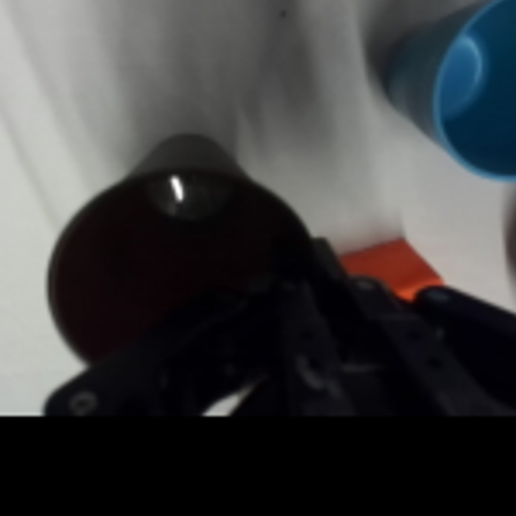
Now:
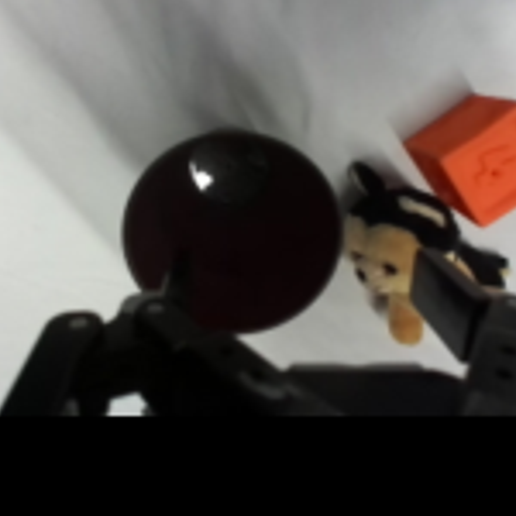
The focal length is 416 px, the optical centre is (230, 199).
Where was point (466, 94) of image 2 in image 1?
[397, 237]
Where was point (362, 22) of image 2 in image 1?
[326, 131]
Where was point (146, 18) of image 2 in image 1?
[102, 40]
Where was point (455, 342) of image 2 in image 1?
on the gripper
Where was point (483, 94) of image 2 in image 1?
[414, 240]
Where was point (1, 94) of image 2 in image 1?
out of view
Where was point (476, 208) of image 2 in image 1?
hidden
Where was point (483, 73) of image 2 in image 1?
[421, 221]
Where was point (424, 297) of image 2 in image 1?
on the gripper
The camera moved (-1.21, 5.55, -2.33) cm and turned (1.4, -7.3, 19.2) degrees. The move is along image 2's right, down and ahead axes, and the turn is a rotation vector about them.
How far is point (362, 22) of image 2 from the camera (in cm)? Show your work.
Same point in image 1: (326, 131)
Lens distortion: small
Corrected for the turn = (326, 131) rotated by (-1.4, 7.3, -19.2) degrees = (355, 102)
Disparity in y = 102 - 22 = 80 px
Pixels from centre = 102 - 199 = -97 px
Depth = (focal length · move down - pixels from centre · move ahead) / disparity = (416 · 5.55 - (-97) · (-2.33)) / 80 = (2308.8 - 226.01) / 80 = 2082.79 / 80 = 26.0 cm
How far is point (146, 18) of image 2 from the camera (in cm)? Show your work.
Same point in image 1: (102, 40)
Lens distortion: small
Corrected for the turn = (102, 40) rotated by (-1.4, 7.3, -19.2) degrees = (117, 97)
Disparity in y = 97 - 18 = 79 px
Pixels from centre = 97 - 199 = -102 px
Depth = (focal length · move down - pixels from centre · move ahead) / disparity = (416 · 5.55 - (-102) · (-2.33)) / 79 = (2308.8 - 237.66) / 79 = 2071.14 / 79 = 26.2 cm
